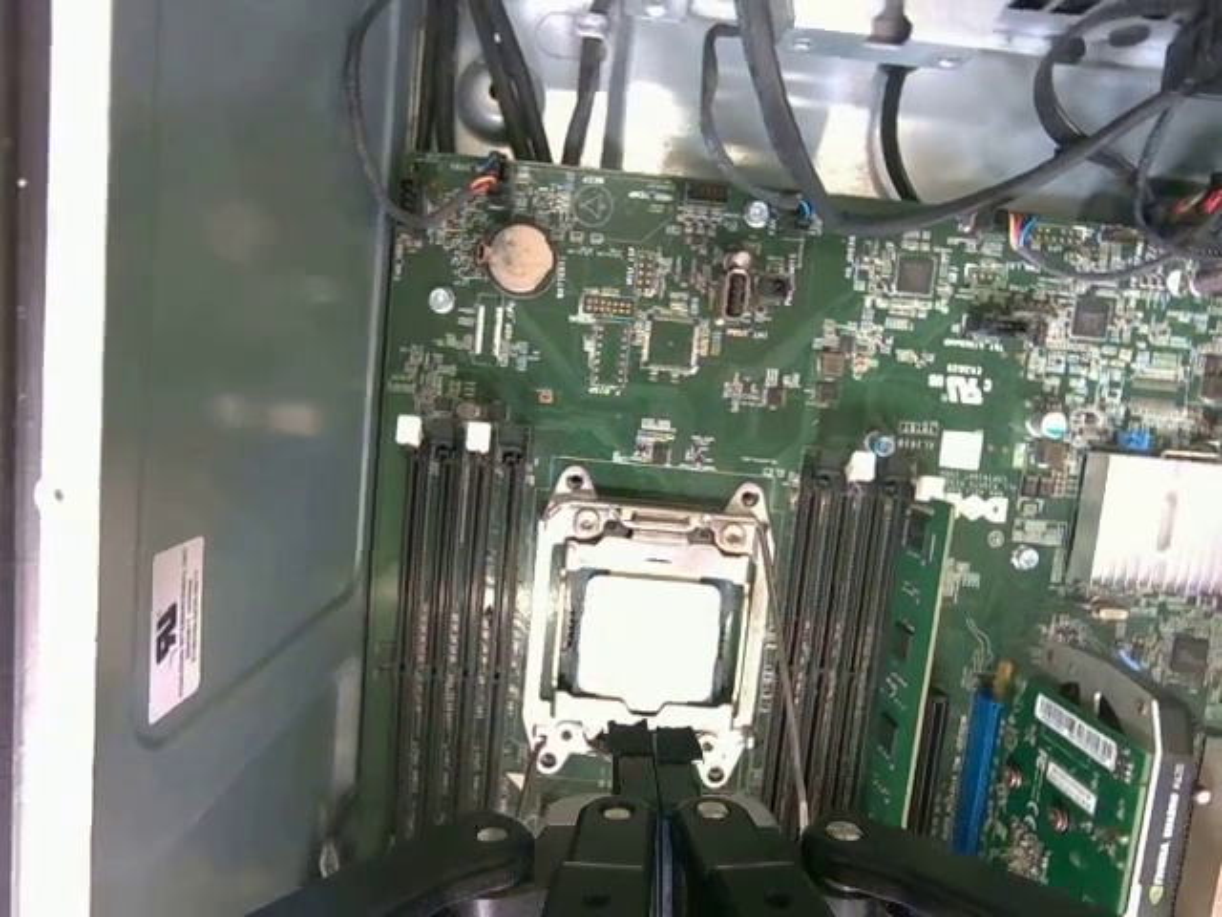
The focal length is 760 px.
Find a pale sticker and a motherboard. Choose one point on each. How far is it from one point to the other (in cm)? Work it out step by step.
Pale sticker: at (176, 619), depth ~ 13.5 cm
Motherboard: at (701, 440), depth ~ 24.4 cm
Difference in the image plane ~ 11.3 cm
Depth difference = 24.4 - 13.5 = 10.9 cm
Straight-line distance = sqrt(difference in the image plane**2 + depth difference**2) = sqrt(11.3**2 + 10.9**2) = 15.7 cm
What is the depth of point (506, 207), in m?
0.235
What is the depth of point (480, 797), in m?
0.255
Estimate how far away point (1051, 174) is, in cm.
22.2
